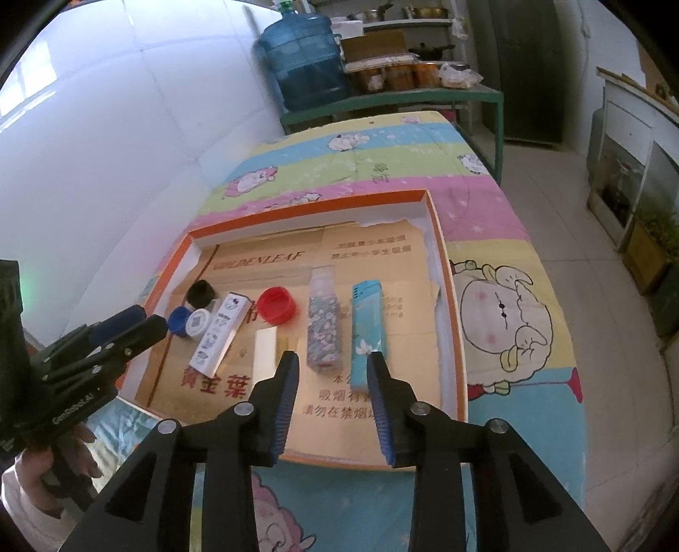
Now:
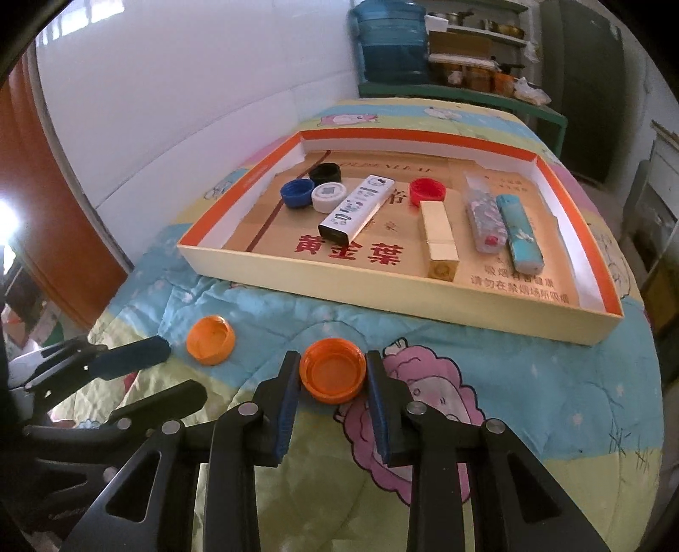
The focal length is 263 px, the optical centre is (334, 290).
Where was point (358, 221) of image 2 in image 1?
[214, 358]
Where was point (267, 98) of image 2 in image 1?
[170, 185]
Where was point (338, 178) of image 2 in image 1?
[209, 299]
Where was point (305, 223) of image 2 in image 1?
[188, 353]
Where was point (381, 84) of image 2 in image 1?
[301, 112]
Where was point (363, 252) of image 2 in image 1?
[221, 386]
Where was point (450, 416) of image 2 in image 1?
[276, 525]
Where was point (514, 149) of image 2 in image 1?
[394, 193]
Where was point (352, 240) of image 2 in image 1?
[214, 374]
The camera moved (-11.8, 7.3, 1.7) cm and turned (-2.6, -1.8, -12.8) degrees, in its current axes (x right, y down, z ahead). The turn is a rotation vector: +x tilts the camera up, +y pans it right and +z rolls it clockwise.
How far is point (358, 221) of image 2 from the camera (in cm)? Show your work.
Match in image 1: (214, 358)
Lens distortion: too large to triangulate
Depth by eye ≈ 18.1 cm
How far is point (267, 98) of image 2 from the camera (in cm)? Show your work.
Match in image 1: (170, 185)
Lens distortion: too large to triangulate
Depth by eye ≈ 36.7 cm
